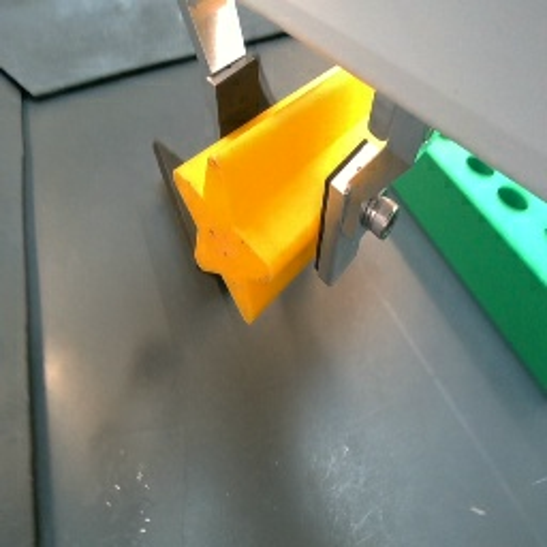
Q: how far is it pixel <298, 428> to pixel <268, 402>
(Unit: centimeters)
A: Approximately 2.3 cm.
Q: What's the camera depth reading for pixel <439, 366> (centimeters)?
A: Approximately 23.3 cm.
Q: What's the distance to pixel <298, 428> from the camera position (centimeters)?
A: Approximately 21.2 cm.
Q: the depth at pixel <268, 402> (centimeters)?
A: Approximately 22.0 cm.
Q: What's the range from the camera to pixel <169, 460> (centimeters)?
A: Approximately 20.2 cm.
Q: From this vantage point, how far off is pixel <498, 498> (centimeters)?
A: Approximately 19.3 cm.
Q: Estimate the camera's range to pixel <219, 248>. (Unit: centimeters)
A: Approximately 13.5 cm.
